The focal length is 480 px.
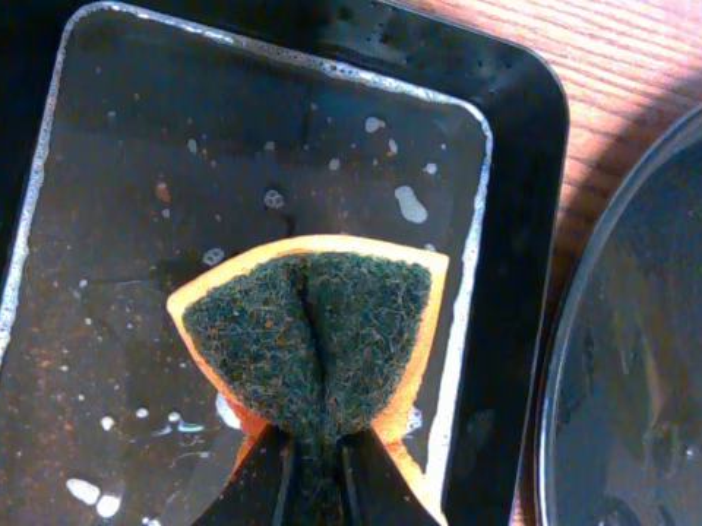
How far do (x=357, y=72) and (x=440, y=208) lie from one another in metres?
0.065

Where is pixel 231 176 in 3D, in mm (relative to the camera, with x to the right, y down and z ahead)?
(-45, -33, 176)

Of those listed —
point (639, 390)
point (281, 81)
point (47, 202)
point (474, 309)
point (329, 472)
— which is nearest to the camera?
point (329, 472)

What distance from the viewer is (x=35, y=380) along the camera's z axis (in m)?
0.152

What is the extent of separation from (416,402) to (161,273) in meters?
0.112

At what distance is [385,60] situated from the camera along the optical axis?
0.189m

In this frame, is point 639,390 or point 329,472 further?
point 639,390

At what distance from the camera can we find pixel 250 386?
0.285 ft

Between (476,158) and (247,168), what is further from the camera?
(476,158)

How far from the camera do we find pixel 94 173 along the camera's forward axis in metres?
0.160

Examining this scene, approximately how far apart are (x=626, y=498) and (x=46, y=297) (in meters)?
0.261

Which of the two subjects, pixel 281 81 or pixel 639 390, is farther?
pixel 639 390

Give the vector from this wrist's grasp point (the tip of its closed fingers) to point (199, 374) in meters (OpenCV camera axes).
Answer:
(-0.048, 0.007, 0.075)

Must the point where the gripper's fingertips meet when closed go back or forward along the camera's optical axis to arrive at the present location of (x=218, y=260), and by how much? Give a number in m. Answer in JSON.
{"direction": "forward", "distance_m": 0.078}

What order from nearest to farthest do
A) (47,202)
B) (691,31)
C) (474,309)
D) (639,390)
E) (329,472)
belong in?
(329,472), (47,202), (474,309), (639,390), (691,31)

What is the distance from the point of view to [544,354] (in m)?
0.205

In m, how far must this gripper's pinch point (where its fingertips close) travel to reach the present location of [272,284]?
0.031

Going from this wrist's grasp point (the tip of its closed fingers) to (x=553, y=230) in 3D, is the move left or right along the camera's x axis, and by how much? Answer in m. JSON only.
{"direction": "right", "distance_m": 0.080}

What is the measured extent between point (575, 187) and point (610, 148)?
29mm

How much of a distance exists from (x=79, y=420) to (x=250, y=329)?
0.107m

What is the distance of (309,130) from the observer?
18.6cm

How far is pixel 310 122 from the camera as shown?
0.610 ft

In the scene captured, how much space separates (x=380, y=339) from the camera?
0.093 metres

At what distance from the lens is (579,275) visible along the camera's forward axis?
0.671 ft

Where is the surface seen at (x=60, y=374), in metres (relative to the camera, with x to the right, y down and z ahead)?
(-0.100, 0.038, 0.155)

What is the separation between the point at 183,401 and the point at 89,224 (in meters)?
0.071

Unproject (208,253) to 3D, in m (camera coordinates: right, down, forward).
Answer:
(-0.053, -0.004, 0.172)
